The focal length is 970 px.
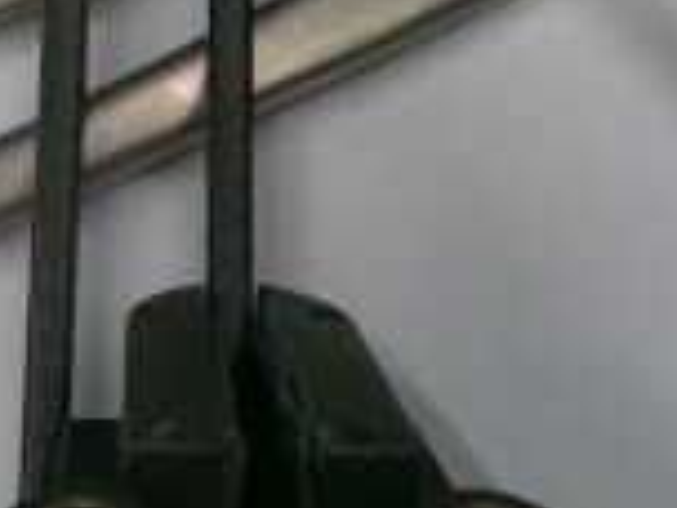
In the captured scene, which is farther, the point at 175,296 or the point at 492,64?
the point at 492,64

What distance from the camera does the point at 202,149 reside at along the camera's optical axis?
12.1 centimetres

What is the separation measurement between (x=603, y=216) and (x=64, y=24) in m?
0.068

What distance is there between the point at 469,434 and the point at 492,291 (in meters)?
0.017

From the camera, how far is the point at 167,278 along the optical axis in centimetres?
10.0

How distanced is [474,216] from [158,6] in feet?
0.158

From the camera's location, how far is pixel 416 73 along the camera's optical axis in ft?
0.424

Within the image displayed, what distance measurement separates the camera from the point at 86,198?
0.385 feet

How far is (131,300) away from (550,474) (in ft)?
0.166

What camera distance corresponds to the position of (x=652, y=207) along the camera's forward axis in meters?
0.127

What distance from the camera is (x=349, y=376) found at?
81 millimetres

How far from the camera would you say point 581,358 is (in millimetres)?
118

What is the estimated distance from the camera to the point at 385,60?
12.9cm

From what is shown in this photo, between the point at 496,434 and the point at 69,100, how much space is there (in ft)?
0.203

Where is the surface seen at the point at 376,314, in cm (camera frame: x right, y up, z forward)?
(0.4, -0.7, 11.7)

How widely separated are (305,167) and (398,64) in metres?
0.019

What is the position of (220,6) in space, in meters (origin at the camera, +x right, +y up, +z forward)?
(-0.015, 0.031, 0.122)

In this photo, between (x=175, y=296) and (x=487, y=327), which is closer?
(x=175, y=296)

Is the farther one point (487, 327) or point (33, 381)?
point (487, 327)

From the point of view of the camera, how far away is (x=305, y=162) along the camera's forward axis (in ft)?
0.401

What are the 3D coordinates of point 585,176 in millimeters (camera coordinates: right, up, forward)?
(29, 9, 127)
